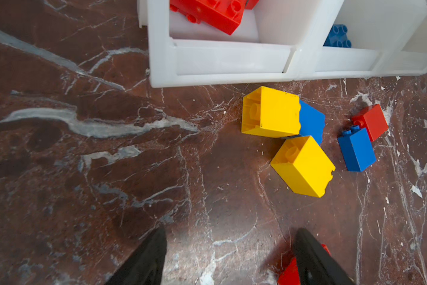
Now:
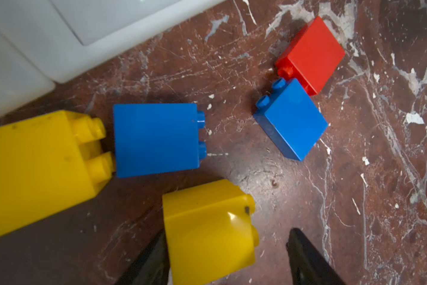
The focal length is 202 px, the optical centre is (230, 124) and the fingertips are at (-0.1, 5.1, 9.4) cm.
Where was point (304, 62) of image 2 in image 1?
[370, 122]
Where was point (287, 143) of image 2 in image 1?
[356, 157]
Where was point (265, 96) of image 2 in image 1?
[347, 130]
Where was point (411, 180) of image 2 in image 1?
[412, 232]
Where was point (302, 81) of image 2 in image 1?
[368, 131]
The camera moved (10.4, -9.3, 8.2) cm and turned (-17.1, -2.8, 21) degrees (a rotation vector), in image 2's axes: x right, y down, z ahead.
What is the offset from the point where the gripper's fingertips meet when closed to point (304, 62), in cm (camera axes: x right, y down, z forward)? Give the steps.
In image 1: (370, 122)
Lens distortion: small
With the camera's turn undone = (370, 122) rotated by (17.1, 2.8, -21) degrees = (376, -1)
Disparity in x = 376 - 304 = 72 px
Pixels from centre = 376 - 230 = 146 px
Depth = (focal length * move right - pixels from centre * move ahead) / disparity = (202 * 10.4 - 146 * 8.2) / 72 = (2100.8 - 1197.2) / 72 = 903.6 / 72 = 12.6 cm
Right of the camera: about 4.6 cm
Down from the camera: about -3.6 cm
From the fingertips = (right, down, depth) - fingertips = (4.6, -3.6, 12.6) - (-0.1, 5.1, 9.4) = (4.7, -8.7, 3.2) cm
Between the fingers? no
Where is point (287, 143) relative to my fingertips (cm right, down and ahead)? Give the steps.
In image 1: (356, 157)
Lens distortion: small
With the camera's turn undone = (356, 157) rotated by (17.1, 2.8, -21) degrees = (367, 45)
Disparity in y = 45 - 143 = -98 px
Pixels from centre = 45 - 124 = -79 px
Depth = (focal length * move down - pixels from centre * move ahead) / disparity = (202 * (-9.3) - (-79) * 8.2) / (-98) = (-1878.6 - (-647.8)) / (-98) = -1230.8 / (-98) = 12.6 cm
Right of the camera = (x - centre x) * depth / focal length = (287 - 230) * 12.6 / 202 = 3.6 cm
Down from the camera = (y - centre y) * depth / focal length = (143 - 124) * 12.6 / 202 = 1.2 cm
From the fingertips = (right, down, depth) - fingertips = (3.6, 1.2, 12.6) - (-0.1, 5.1, 9.4) = (3.7, -3.9, 3.2) cm
Between the fingers? no
